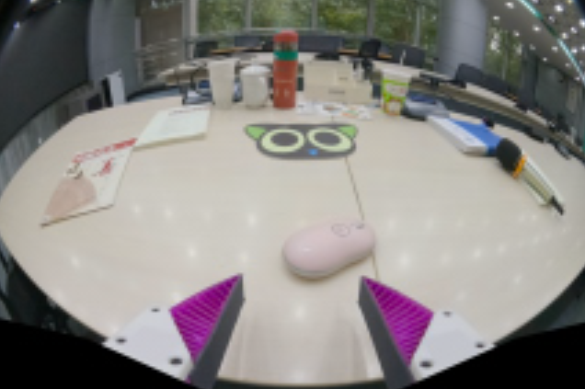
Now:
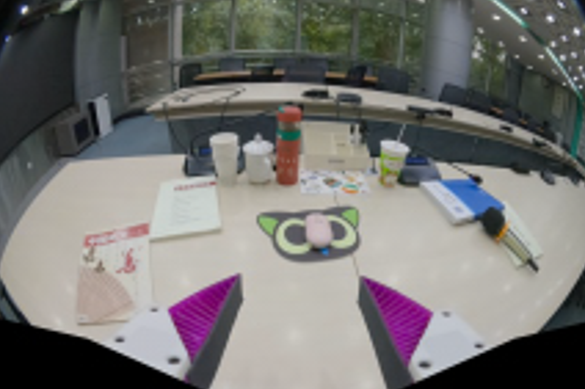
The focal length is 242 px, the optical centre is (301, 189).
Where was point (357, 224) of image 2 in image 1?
[354, 136]
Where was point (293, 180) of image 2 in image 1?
[290, 104]
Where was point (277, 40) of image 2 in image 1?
[294, 23]
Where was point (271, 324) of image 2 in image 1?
[234, 210]
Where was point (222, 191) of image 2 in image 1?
[215, 112]
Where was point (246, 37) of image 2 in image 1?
[263, 20]
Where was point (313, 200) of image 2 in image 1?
[308, 117]
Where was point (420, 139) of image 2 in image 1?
hidden
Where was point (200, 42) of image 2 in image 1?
[216, 25]
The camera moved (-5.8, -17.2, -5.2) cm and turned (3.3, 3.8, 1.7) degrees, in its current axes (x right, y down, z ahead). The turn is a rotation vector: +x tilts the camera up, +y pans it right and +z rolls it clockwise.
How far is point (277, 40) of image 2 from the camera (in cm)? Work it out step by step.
In image 1: (294, 23)
Lens distortion: too large to triangulate
Depth by eye ≈ 434.5 cm
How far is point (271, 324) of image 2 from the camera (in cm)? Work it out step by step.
In image 1: (234, 210)
Lens distortion: too large to triangulate
Depth by eye ≈ 35.1 cm
